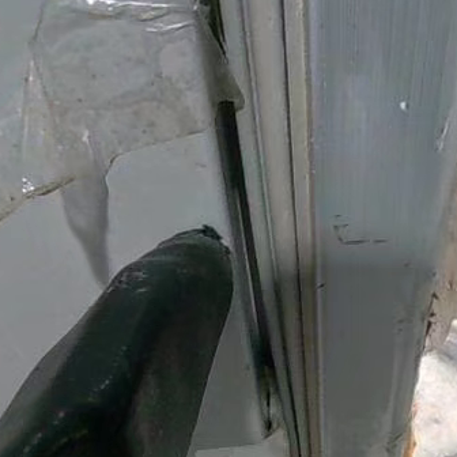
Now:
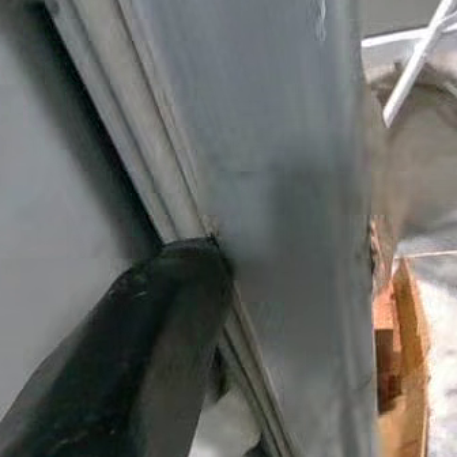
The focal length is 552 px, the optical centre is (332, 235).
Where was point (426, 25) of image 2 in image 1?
hidden
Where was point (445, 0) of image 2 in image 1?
out of view
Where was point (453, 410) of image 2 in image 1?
out of view
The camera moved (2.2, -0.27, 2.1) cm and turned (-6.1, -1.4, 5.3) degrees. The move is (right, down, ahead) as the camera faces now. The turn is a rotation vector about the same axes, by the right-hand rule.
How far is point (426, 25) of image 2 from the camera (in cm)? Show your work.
In image 1: hidden, so can't triangulate
Depth ≈ 80.5 cm
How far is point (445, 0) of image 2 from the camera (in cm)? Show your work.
In image 1: out of view, so can't triangulate
Depth ≈ 76.4 cm
